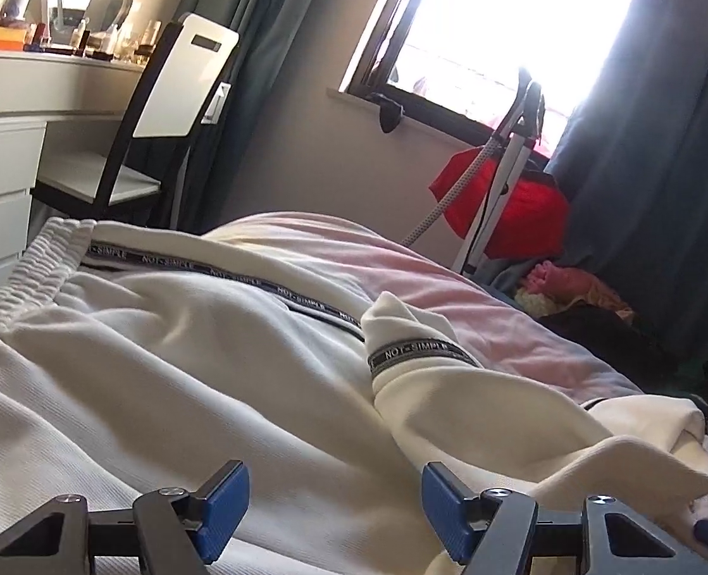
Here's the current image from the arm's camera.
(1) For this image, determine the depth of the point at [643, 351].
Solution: 114.3 centimetres.
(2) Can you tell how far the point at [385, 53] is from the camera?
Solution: 186.2 centimetres.
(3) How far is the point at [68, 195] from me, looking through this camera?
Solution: 118.5 centimetres.
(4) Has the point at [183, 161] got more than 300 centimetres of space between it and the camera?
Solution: Nope.
